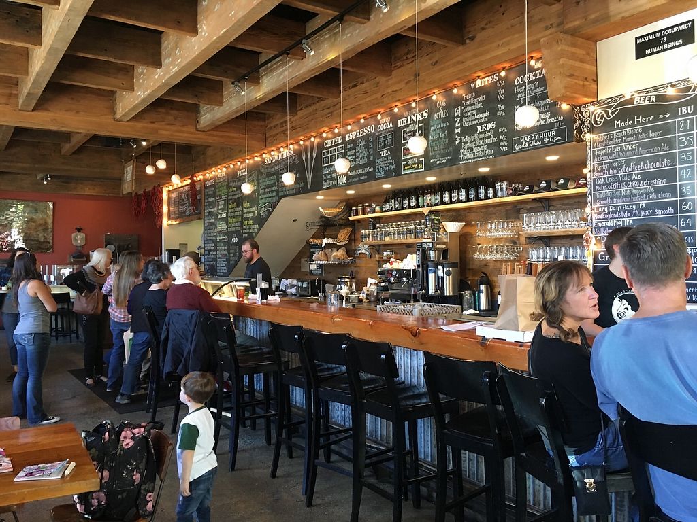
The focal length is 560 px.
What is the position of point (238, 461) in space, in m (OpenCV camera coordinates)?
(-0.78, 1.42, 3.97)

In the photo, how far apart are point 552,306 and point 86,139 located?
858cm

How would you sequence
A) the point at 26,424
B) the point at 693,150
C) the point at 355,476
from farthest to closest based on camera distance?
the point at 26,424 → the point at 693,150 → the point at 355,476

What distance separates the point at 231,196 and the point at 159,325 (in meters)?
4.53

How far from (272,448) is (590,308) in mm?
2855

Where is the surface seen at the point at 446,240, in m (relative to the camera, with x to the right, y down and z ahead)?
(1.10, -0.23, 6.28)

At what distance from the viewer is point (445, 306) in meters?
4.02

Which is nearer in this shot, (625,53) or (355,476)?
(355,476)

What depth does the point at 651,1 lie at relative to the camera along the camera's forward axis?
354 centimetres

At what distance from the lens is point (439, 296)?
6.20 metres

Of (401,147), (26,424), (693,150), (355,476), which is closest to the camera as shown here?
(355,476)

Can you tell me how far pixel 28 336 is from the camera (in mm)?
4750

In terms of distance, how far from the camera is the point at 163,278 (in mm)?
5238

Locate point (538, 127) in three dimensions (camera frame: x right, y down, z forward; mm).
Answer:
(1508, -1060, 4465)

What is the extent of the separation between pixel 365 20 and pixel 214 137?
404cm

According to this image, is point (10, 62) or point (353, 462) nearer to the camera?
point (353, 462)

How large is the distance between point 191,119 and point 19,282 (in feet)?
12.1

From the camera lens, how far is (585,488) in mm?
1879

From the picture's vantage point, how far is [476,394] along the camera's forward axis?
7.55ft

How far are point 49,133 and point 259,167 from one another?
3921mm

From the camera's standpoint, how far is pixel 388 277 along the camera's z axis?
719 centimetres

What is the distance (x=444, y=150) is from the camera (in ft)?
17.6
